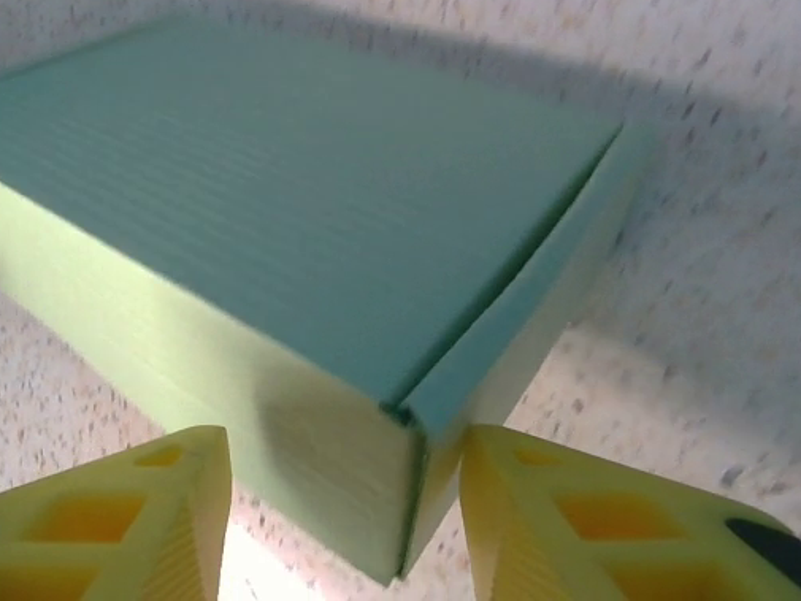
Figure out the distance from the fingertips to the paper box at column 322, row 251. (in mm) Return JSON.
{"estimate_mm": 31}
